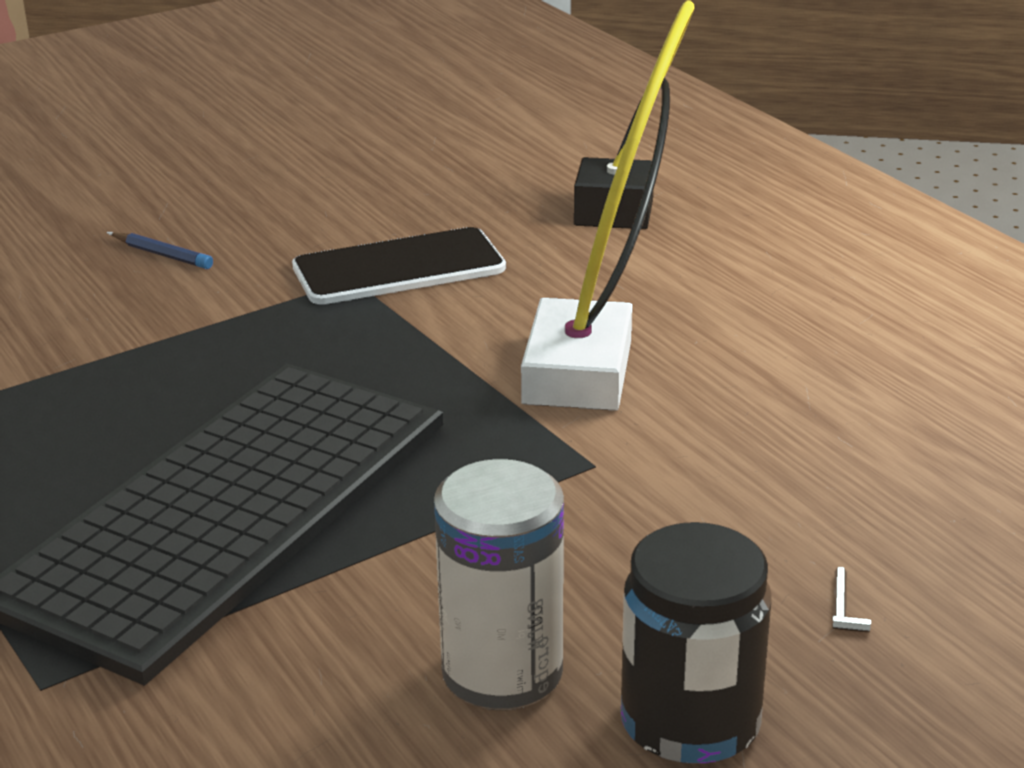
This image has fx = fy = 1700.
If you measured straight from point [609, 392] to the hex key @ [841, 606] with a ruler, what would you get?
25.1 cm
distance from camera to the pencil @ [165, 249]?
136.0 cm
In this picture, how far from the camera is the can @ [500, 583]?
85.6 cm
